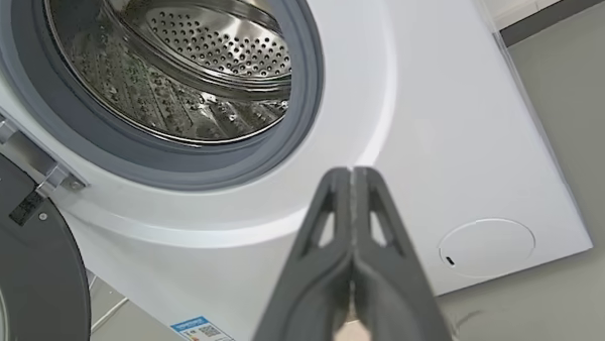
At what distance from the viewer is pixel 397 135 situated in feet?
1.673

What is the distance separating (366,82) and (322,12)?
0.083m

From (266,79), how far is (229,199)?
0.384 meters

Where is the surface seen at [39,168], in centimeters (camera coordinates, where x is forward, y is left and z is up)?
(62.1, 31.6, 0.2)

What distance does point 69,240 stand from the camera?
623 mm

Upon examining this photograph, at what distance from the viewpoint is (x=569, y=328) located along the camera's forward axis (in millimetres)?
571

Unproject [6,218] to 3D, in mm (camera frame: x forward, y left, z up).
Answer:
(572, 327, -53)

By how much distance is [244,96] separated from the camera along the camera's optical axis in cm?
96.1

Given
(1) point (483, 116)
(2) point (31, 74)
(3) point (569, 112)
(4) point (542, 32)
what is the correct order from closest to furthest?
(1) point (483, 116) → (2) point (31, 74) → (3) point (569, 112) → (4) point (542, 32)

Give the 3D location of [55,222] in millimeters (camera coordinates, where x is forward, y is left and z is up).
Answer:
(612, 292, -61)

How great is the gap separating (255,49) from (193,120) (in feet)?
0.562

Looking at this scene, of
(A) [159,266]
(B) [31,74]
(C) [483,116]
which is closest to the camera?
(C) [483,116]

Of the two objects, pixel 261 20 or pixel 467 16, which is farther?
pixel 261 20

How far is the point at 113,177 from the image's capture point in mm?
635

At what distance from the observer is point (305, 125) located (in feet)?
1.769

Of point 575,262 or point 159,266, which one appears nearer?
point 575,262

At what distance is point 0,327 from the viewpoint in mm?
554

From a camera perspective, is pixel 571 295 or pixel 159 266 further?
pixel 159 266

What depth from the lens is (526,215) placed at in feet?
1.850

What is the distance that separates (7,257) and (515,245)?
1.919 ft

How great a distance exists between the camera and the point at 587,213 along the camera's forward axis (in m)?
0.659

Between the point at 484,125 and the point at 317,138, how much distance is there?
0.178 metres

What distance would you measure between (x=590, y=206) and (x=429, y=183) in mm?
287
